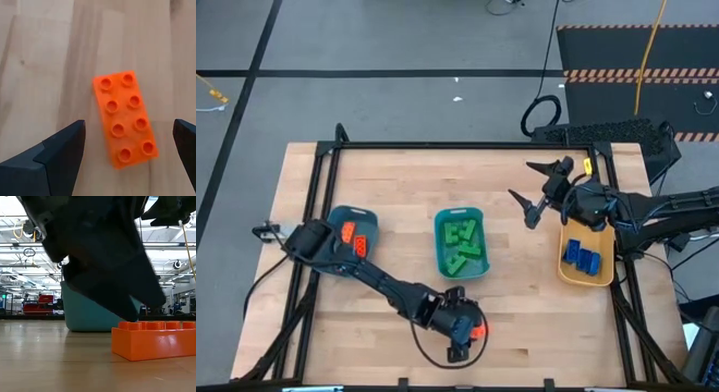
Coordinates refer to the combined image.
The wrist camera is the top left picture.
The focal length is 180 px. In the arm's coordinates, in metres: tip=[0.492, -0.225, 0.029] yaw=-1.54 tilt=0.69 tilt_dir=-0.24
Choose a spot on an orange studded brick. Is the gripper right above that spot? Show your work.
Orange studded brick: at (125, 120)
Spot straight below the gripper: (129, 130)
Offset right in the picture: about -0.002 m
Offset up in the picture: about 0.007 m
Picture right, in the arm's axes = (cos(yaw), sin(yaw)) = (cos(-1.54), sin(-1.54)) = (0.031, -1.000)
Picture up, in the arm's axes = (-sin(yaw), cos(yaw)) = (1.000, 0.031)
Move = offset right * picture right + offset up * picture up = -0.002 * (0.031, -1.000) + 0.007 * (1.000, 0.031) = (0.007, 0.002) m
New position = tip + move = (0.492, -0.225) + (0.007, 0.002) = (0.499, -0.223) m
Length of the move = sqrt(0.007^2 + 0.002^2) = 0.007 m
Lined up (within 0.02 m)? 0.007 < 0.02, so yes
